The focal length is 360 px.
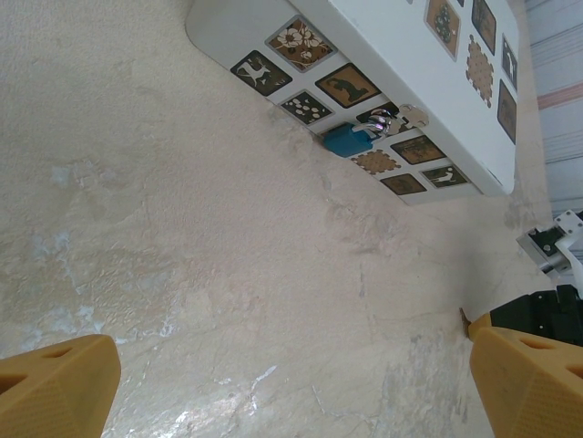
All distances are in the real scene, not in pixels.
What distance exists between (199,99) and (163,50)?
0.099 feet

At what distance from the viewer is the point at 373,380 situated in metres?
0.267

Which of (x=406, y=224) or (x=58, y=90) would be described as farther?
(x=406, y=224)

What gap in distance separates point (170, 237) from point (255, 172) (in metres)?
0.067

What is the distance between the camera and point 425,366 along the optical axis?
0.313 metres

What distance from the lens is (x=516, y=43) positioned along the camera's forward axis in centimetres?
30.8

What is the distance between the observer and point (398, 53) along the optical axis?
0.180m

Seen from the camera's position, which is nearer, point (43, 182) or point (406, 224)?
point (43, 182)

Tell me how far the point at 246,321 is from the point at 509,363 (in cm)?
14.8

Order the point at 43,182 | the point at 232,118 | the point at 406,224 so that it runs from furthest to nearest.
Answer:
the point at 406,224 → the point at 232,118 → the point at 43,182

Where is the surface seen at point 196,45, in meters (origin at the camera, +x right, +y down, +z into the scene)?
(-0.052, -0.097, 0.199)

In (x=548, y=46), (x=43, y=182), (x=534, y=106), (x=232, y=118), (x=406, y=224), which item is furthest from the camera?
(x=548, y=46)

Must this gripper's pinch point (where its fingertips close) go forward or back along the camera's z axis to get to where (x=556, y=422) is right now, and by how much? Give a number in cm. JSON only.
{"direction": "back", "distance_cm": 2.7}

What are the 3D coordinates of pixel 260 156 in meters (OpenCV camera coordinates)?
(-0.018, -0.039, 0.223)

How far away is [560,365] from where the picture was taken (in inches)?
2.72

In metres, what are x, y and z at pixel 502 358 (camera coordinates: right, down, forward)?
(0.049, 0.032, 0.081)

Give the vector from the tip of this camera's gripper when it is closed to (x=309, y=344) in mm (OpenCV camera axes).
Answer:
(12, 47, 138)

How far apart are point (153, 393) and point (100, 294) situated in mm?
54

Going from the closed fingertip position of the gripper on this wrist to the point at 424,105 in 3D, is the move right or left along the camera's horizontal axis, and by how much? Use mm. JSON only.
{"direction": "right", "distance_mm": 73}

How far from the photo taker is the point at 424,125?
0.211 metres

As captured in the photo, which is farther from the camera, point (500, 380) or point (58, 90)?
point (58, 90)

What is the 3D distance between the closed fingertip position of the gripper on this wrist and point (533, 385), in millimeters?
52

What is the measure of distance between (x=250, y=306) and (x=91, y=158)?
0.371ft

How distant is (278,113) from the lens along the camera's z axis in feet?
0.773

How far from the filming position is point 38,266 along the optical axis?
0.475ft

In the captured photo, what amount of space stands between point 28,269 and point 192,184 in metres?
0.082

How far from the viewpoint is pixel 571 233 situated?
11.65 inches
